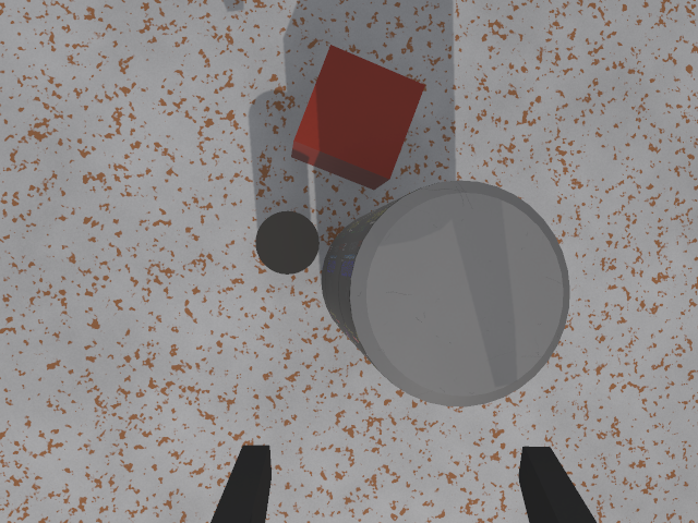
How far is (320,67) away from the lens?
0.297 m

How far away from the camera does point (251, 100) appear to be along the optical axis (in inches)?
11.55

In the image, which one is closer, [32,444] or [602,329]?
[32,444]

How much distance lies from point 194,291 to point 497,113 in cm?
16.7

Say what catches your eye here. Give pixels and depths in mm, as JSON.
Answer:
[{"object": "can", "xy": [450, 291], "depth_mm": 179}, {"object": "block", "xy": [357, 119], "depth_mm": 257}, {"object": "cylinder", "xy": [287, 242], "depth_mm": 250}]

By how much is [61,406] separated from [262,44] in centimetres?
18.7

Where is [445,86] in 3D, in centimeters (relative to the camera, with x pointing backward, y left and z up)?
(-30.4, -4.6, 8.4)

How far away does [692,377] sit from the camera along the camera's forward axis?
319 millimetres

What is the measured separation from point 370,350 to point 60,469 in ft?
0.600

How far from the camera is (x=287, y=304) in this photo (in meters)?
0.296

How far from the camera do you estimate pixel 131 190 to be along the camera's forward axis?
0.287m

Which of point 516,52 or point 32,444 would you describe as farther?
point 516,52

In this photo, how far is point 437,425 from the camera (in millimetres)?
304

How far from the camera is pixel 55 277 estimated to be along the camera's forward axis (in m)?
0.284

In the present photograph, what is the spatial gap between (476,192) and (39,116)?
0.205 meters

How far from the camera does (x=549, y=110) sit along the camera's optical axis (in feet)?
1.016

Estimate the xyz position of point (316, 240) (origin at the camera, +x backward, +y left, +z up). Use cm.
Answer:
(-25.1, 1.3, 0.8)
